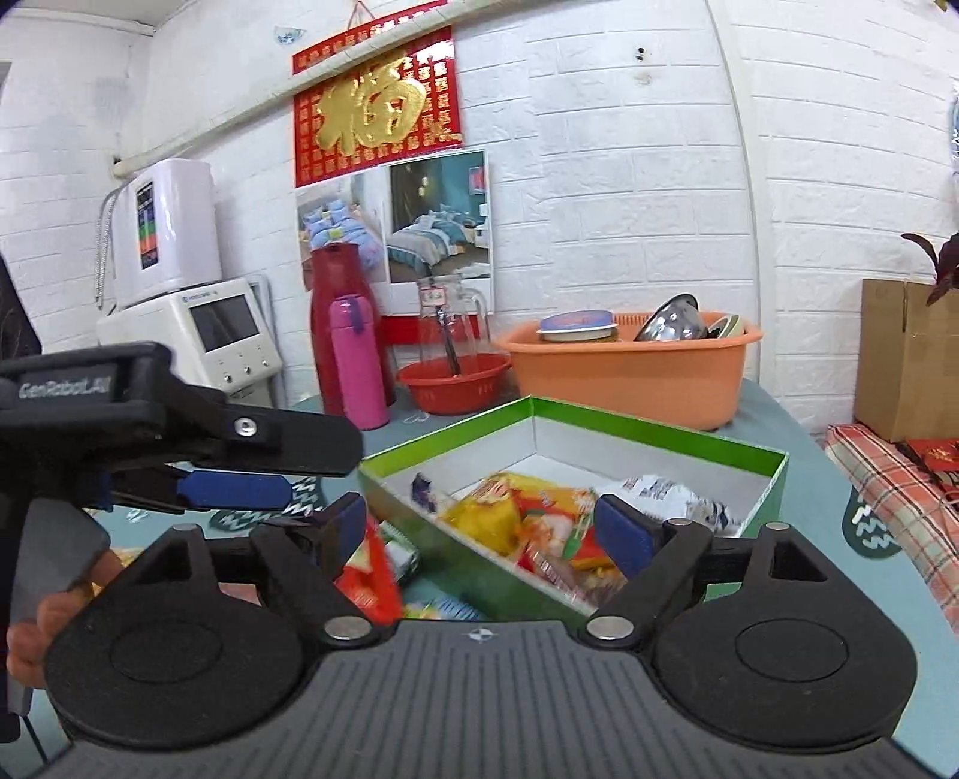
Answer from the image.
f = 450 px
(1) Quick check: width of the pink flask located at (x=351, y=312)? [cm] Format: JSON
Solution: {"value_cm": 6.0}
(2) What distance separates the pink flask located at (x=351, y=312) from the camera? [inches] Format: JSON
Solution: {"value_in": 22.0}
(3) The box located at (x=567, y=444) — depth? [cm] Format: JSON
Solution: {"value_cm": 41.2}
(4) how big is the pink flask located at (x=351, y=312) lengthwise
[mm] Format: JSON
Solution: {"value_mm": 188}
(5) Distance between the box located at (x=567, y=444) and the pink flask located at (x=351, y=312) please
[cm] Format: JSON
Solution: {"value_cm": 32.9}
